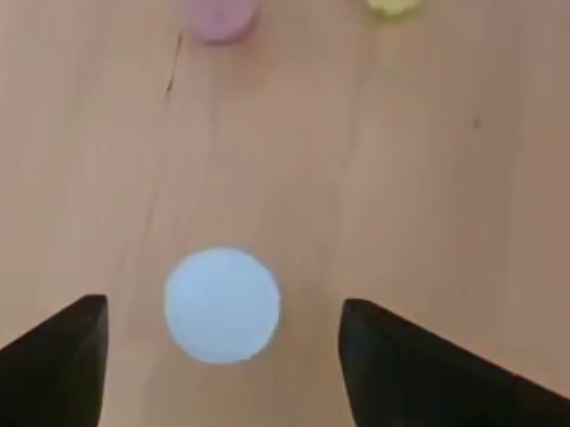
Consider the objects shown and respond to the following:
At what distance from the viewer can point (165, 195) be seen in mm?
202

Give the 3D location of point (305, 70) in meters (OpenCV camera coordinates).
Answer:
(0.006, -0.050, 0.213)

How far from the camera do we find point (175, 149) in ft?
0.674

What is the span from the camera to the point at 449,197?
20.6 cm

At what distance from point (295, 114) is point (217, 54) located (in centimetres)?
3.6

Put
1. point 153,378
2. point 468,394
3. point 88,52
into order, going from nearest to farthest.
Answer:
point 468,394, point 153,378, point 88,52

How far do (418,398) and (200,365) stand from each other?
0.121 m

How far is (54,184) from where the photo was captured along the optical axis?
20.1 cm

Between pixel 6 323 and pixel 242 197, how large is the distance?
0.093 meters

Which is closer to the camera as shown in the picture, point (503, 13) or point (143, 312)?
point (143, 312)

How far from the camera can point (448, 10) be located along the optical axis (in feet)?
0.717

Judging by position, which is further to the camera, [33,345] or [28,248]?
[28,248]

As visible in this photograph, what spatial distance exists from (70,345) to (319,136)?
5.63 inches

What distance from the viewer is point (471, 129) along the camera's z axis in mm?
211

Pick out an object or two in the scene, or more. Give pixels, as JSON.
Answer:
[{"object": "tiny white-capped bottle", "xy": [222, 306]}]

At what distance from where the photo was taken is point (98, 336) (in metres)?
0.094

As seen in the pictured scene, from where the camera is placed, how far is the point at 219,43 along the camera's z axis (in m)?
0.213

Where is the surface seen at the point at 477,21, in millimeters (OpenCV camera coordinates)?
(64, -65, 218)
